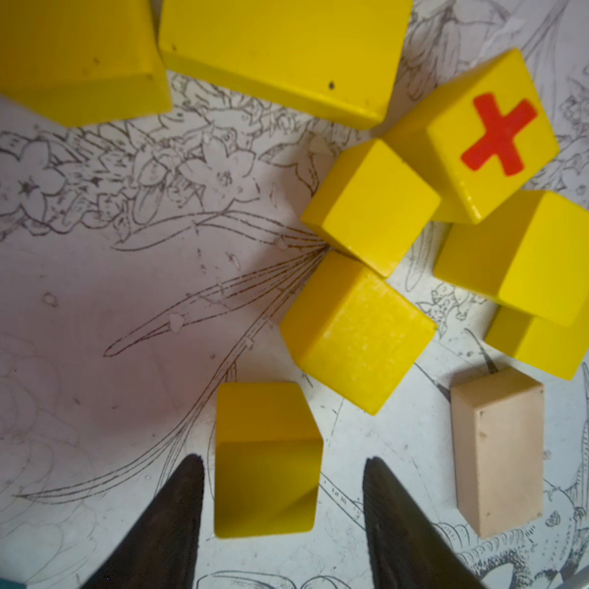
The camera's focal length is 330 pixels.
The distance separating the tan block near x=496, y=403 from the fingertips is 0.082 metres.
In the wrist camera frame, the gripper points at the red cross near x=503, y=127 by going up.
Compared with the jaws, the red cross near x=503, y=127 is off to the right.
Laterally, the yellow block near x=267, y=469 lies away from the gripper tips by 0.005 metres to the left.
